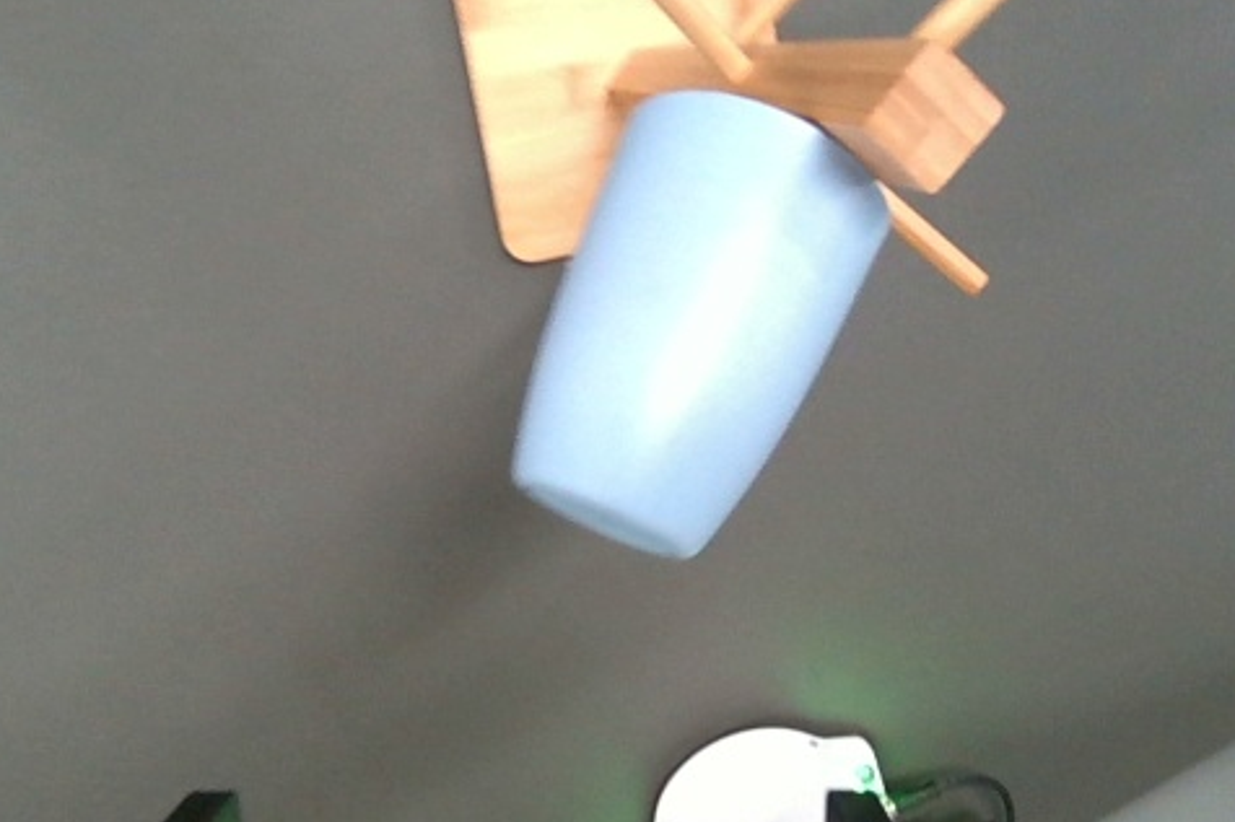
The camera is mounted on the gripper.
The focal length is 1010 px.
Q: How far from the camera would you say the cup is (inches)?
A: 9.5
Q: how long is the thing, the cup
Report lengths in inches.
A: 4.4
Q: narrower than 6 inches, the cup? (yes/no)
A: Yes
